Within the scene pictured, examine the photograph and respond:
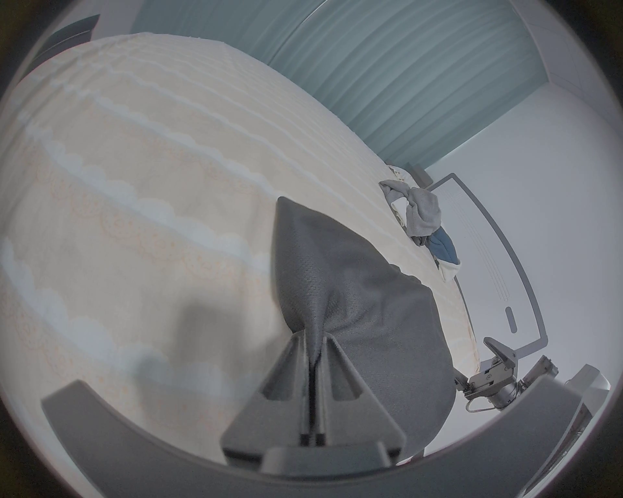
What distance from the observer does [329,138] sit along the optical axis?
404 mm

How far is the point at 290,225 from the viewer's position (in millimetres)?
129

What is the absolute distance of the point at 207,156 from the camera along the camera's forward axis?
0.388 feet

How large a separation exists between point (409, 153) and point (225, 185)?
1.854 metres

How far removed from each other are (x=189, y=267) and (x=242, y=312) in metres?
0.038

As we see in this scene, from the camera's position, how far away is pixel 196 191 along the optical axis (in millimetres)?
100

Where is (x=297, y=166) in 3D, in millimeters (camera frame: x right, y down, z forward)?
(-17, -107, 205)

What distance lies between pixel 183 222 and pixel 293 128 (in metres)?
0.279

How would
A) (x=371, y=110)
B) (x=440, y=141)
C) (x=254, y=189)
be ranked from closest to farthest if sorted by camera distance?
1. (x=254, y=189)
2. (x=371, y=110)
3. (x=440, y=141)

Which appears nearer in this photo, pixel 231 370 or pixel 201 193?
pixel 231 370

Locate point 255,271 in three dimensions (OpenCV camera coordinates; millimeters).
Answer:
(-35, 15, 104)

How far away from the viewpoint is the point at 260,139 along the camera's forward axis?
0.181m

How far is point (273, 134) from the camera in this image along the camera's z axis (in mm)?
208

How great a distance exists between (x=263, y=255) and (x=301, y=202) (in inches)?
3.25

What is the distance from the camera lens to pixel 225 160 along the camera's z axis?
0.426 ft

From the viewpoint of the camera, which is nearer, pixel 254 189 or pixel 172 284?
pixel 172 284

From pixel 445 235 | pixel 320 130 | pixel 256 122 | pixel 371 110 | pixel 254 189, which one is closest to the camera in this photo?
pixel 254 189

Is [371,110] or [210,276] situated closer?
[210,276]

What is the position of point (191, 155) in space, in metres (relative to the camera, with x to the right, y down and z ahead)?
(-0.096, -0.076, 0.108)

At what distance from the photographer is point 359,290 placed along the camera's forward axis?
148 millimetres

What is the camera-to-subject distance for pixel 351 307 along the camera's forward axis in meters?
0.133

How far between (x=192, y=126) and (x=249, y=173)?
0.260ft

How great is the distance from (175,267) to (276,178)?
12.9 centimetres
